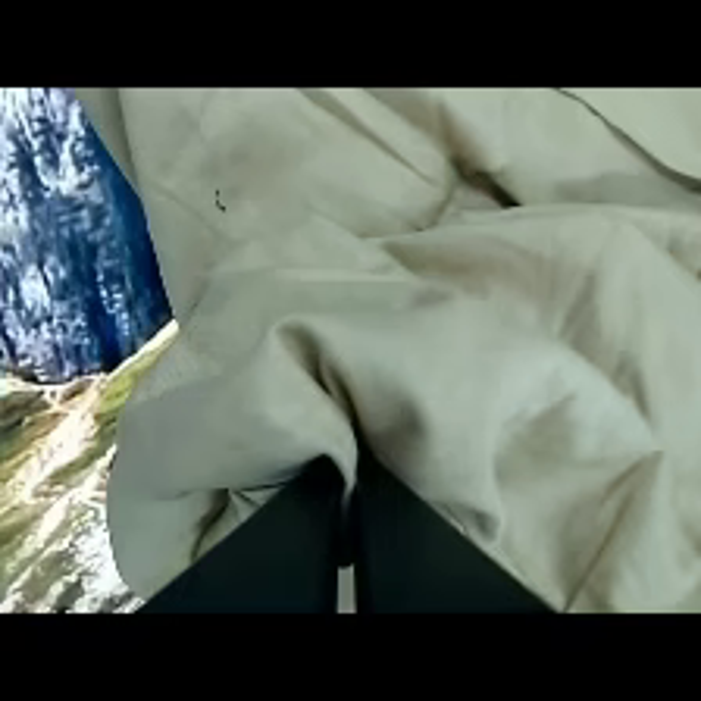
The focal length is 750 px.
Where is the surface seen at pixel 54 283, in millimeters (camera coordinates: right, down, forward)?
(-104, -30, 287)

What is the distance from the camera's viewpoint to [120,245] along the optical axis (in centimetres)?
29.0

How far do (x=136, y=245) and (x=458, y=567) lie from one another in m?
0.207

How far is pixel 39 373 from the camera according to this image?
29.0 cm

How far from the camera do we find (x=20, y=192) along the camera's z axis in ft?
0.923

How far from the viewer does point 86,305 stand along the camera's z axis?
0.951ft

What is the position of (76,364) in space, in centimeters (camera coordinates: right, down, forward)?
(-9.7, 0.1, 29.2)

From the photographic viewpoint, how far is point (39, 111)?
0.916ft

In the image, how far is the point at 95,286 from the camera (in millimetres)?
290

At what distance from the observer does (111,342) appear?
0.961 ft

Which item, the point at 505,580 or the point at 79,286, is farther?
the point at 79,286

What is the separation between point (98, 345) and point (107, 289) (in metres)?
0.022

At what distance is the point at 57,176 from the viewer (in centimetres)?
28.3

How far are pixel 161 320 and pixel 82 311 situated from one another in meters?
0.030

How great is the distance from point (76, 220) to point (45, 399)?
0.229 ft

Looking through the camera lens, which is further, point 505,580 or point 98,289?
point 98,289

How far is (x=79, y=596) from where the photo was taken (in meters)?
0.298

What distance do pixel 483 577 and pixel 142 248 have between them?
210mm

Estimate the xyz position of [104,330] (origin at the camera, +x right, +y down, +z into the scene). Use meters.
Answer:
(-0.086, -0.013, 0.292)

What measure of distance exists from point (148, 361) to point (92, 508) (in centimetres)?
6.2
